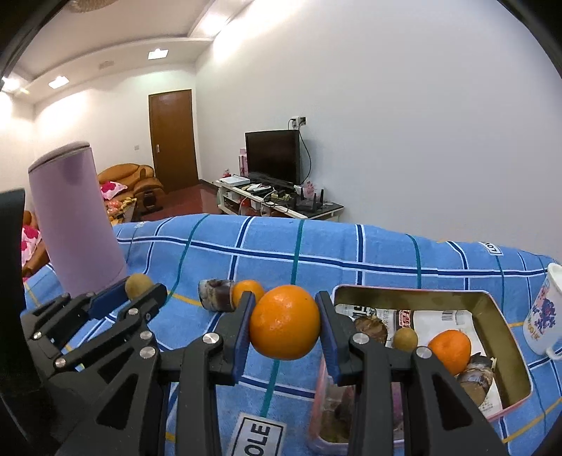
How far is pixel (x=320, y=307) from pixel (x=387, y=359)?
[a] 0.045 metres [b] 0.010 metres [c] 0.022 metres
[a]

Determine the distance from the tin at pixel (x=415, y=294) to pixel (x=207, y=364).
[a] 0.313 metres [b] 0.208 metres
[b]

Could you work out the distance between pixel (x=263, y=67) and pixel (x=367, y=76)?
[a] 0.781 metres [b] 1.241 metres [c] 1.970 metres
[b]

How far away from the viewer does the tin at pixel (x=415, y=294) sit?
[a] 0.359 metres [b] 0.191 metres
[b]

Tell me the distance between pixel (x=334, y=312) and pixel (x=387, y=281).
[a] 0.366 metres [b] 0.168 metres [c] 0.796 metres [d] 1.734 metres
[b]

